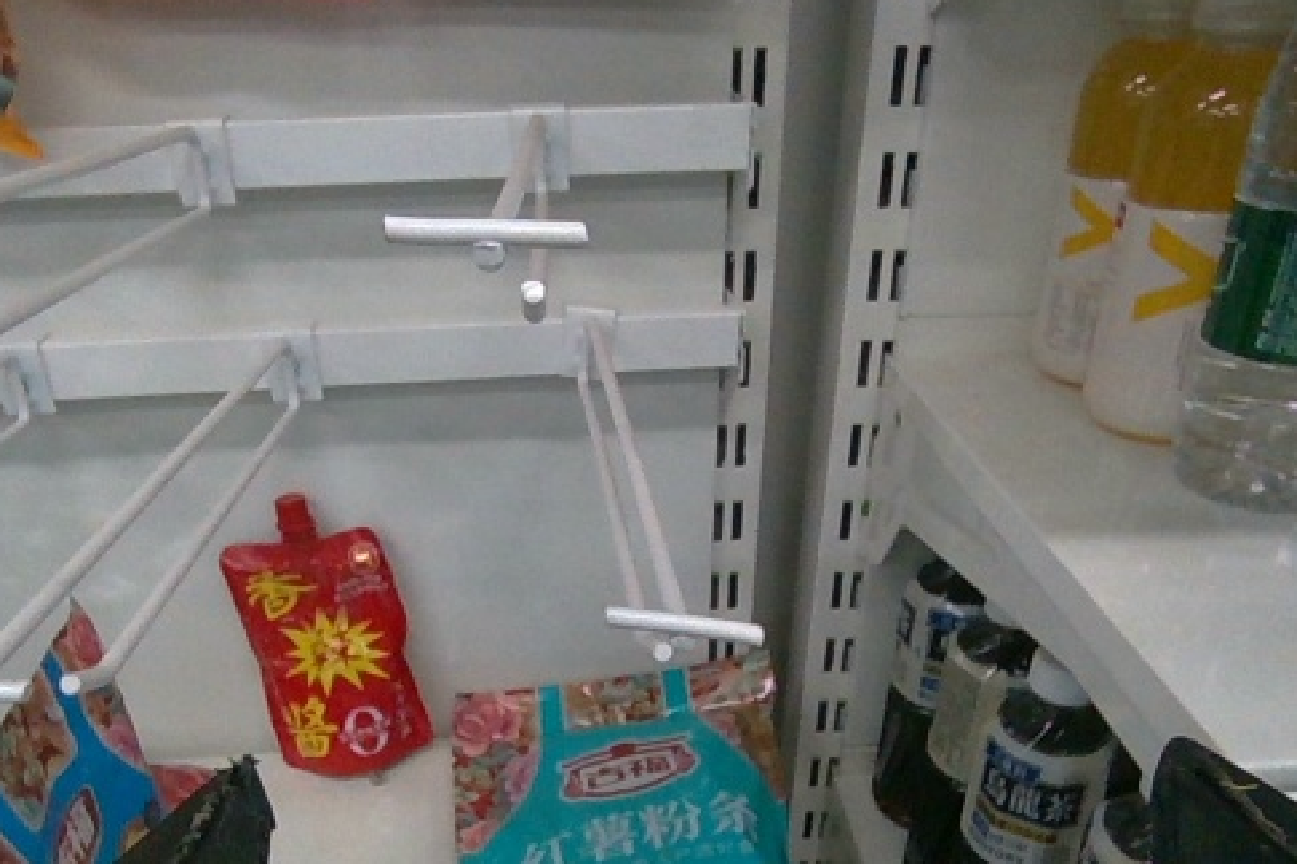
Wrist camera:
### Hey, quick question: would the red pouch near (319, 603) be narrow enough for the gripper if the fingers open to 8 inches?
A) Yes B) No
A

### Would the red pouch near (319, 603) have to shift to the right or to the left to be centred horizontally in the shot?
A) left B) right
B

